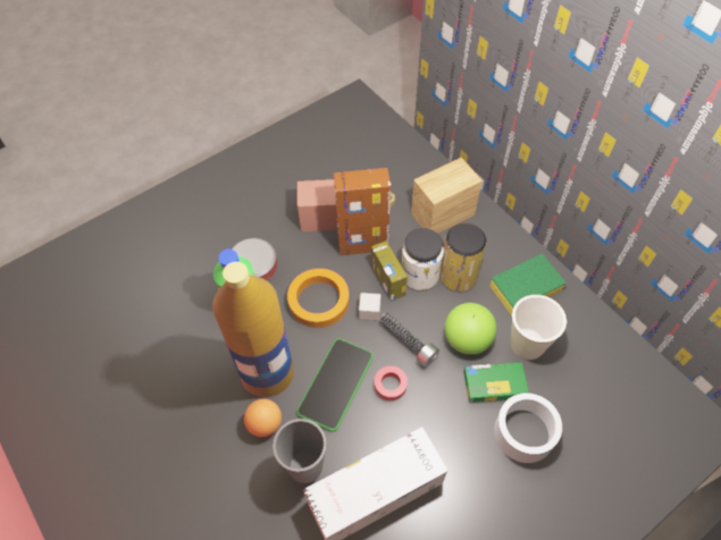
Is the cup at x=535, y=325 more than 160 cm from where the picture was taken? No.
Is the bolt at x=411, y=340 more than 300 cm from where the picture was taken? No.
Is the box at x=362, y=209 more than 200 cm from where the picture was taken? No.
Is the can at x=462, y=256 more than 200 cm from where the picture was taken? No.
